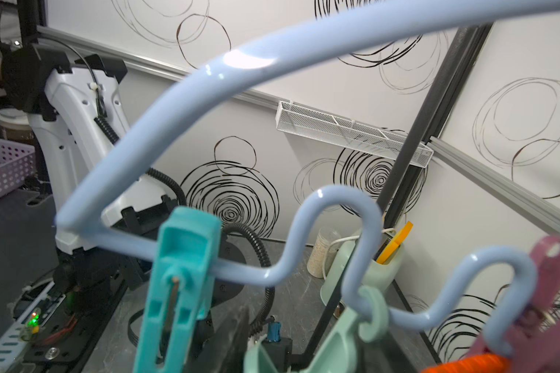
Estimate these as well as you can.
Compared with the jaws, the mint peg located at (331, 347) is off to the right.
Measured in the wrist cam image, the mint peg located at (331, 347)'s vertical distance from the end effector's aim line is 1 centimetre down.
